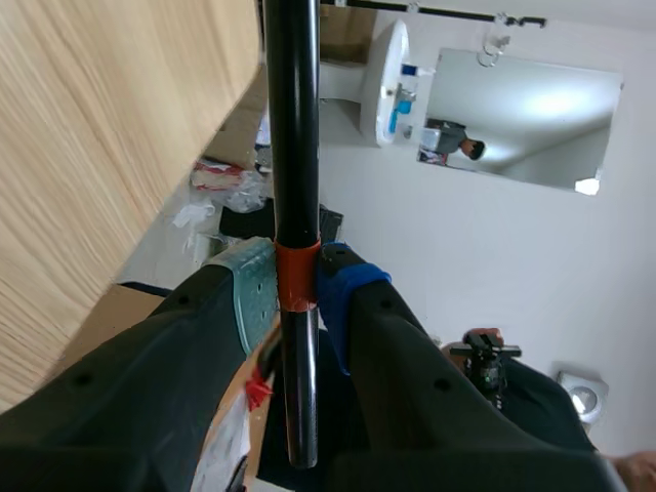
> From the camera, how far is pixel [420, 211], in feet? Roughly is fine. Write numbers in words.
seven feet
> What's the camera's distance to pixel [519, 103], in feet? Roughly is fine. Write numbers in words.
seven feet
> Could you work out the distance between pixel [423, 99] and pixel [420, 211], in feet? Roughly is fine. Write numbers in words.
two feet
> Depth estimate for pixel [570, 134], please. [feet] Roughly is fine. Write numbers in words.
seven feet
